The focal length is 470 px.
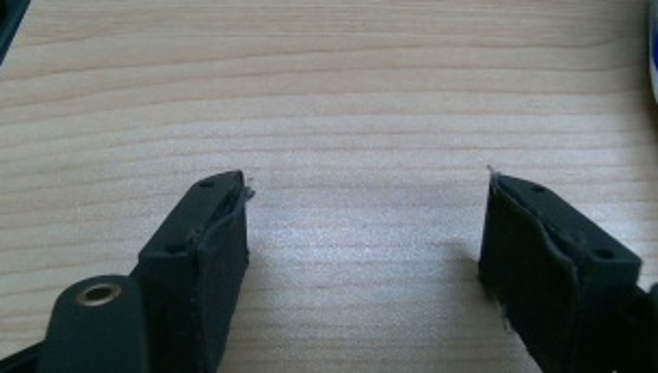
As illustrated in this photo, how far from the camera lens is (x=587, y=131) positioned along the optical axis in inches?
5.09

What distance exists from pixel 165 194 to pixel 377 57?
7.3 cm

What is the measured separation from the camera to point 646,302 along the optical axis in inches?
2.54

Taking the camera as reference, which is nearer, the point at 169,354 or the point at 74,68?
the point at 169,354

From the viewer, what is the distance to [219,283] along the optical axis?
7.6 centimetres

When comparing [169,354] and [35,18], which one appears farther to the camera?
[35,18]

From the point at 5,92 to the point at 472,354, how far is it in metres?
0.142

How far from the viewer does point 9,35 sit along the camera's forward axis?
0.995 metres

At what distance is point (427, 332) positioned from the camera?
0.102 meters

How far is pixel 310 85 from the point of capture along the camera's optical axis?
135 millimetres

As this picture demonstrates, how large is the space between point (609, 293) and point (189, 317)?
6.0 cm

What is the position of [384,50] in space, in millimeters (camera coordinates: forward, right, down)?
(142, 17, -41)

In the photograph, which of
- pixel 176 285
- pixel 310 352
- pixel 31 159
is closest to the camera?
pixel 176 285

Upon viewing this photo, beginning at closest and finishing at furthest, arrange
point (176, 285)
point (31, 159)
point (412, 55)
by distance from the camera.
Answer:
point (176, 285) < point (31, 159) < point (412, 55)

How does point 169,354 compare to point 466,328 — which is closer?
point 169,354

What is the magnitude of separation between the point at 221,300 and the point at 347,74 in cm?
8.3

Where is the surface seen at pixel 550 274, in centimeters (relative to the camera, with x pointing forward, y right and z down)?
(7.3, 3.4, 1.3)

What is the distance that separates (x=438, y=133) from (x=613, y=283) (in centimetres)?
6.8

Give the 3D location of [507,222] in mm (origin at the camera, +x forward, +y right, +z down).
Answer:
(85, 32, 6)

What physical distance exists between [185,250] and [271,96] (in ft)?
0.243

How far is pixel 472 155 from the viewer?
12.5cm

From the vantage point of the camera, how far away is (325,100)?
13.2cm

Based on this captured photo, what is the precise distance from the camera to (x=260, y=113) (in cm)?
13.0
